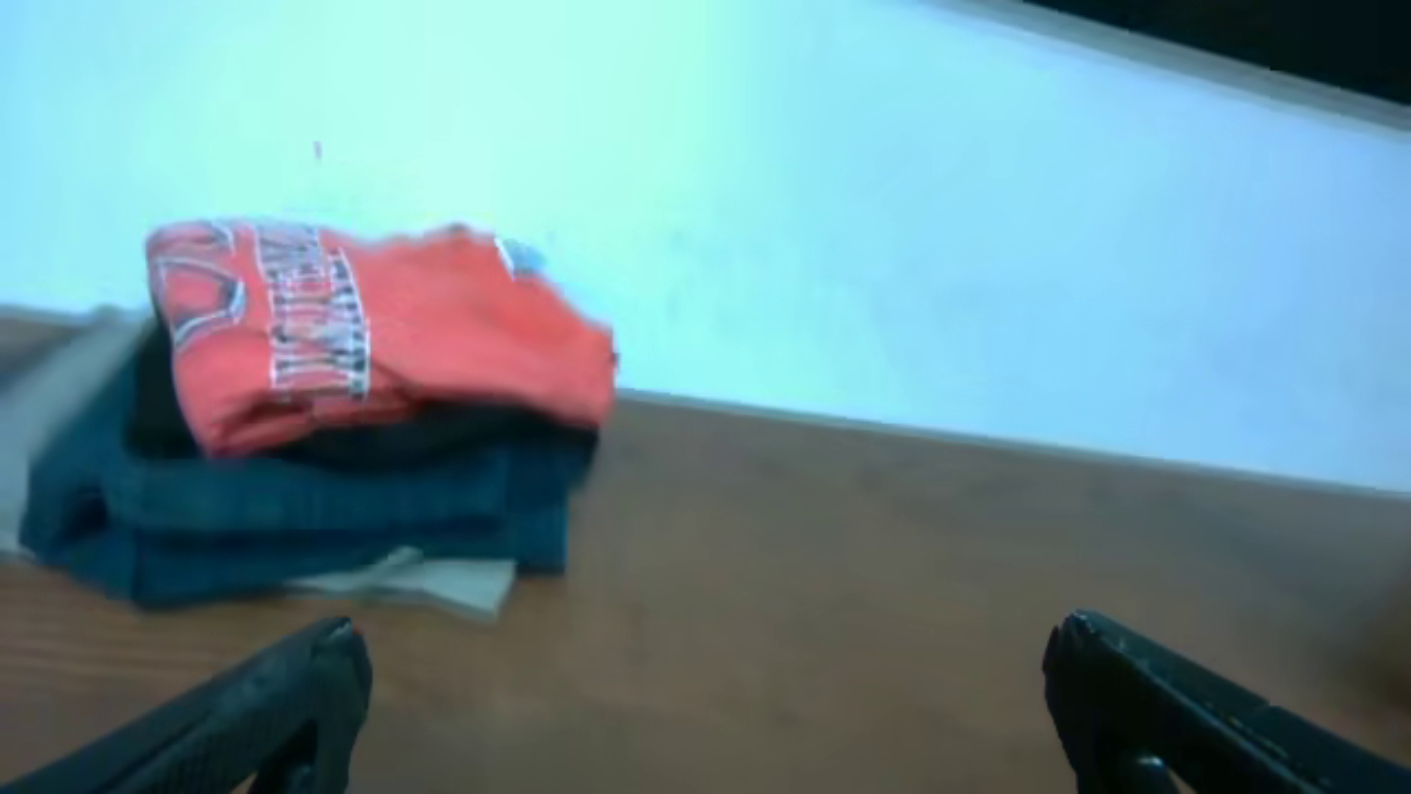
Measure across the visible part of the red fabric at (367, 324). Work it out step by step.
Real size ≈ 20.6 cm
Opposite edges: (172, 341), (571, 308)
Size in the image = √((571 - 172)² + (341 - 308)²) = 400 px
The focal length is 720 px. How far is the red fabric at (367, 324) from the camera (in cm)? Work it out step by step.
Depth = focal length · real size / size in the image = 720 · 20.6 / 400 = 37.1 cm
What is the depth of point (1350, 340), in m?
0.730
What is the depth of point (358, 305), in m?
0.380
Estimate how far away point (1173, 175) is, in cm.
62.3
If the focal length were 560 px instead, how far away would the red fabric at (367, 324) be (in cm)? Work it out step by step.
Depth = focal length · real size / size in the image = 560 · 20.6 / 400 = 28.8 cm
